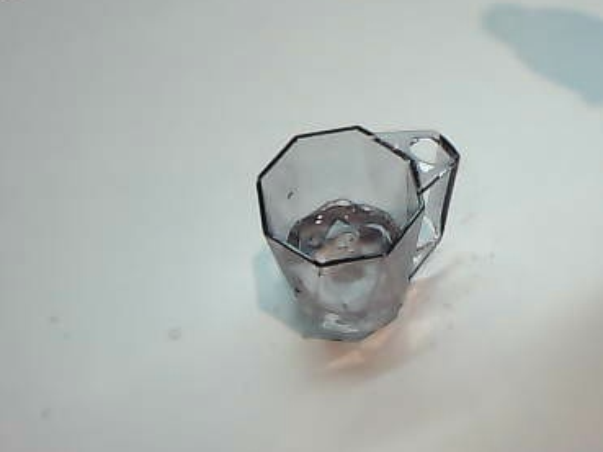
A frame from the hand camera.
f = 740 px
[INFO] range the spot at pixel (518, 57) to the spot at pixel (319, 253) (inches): 8.7
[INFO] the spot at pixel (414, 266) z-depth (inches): 17.0
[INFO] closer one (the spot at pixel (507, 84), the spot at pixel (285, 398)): spot at pixel (285, 398)
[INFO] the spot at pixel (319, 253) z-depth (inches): 16.8
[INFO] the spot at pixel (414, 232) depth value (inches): 13.8
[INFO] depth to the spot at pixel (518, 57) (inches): 20.6
